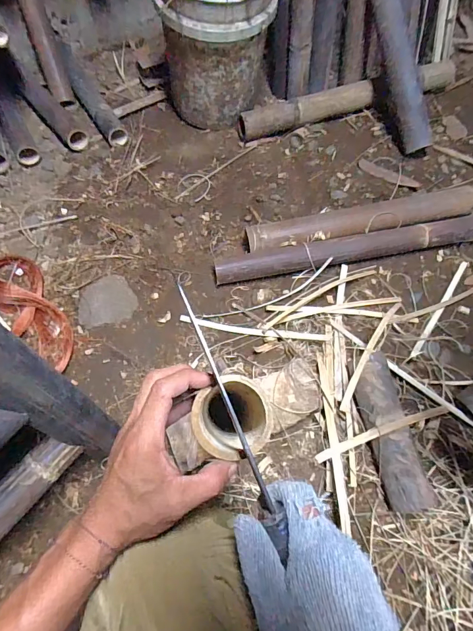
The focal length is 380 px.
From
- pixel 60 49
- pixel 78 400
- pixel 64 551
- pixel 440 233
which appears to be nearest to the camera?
pixel 64 551

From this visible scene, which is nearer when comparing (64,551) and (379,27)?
(64,551)

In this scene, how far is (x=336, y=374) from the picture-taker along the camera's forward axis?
0.76 meters

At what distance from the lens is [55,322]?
2.742 ft

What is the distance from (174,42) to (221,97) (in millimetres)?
175

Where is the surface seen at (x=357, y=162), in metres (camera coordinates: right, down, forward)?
(0.344, -0.436, 1.081)

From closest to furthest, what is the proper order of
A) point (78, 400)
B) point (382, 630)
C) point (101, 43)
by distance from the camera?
point (382, 630) → point (78, 400) → point (101, 43)

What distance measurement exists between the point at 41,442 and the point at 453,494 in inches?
26.95

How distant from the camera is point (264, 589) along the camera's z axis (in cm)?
24.5

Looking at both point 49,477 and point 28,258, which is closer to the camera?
point 49,477

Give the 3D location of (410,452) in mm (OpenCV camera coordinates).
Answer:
(297, 235, 649)

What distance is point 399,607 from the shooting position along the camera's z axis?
596 millimetres

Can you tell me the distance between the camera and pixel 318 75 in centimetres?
115.7

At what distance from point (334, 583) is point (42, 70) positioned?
4.972 feet

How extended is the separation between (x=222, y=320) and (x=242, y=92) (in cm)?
69.6

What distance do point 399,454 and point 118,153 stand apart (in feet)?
3.49

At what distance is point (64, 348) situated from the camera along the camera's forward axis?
805mm

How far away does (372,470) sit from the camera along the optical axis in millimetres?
685

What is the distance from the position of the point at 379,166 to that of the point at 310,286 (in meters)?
0.45

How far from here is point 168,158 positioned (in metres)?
1.12

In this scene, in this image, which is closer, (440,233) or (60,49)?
(440,233)

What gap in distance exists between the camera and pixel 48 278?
90.6 centimetres

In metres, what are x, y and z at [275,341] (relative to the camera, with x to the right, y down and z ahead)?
(0.085, 0.056, 0.822)
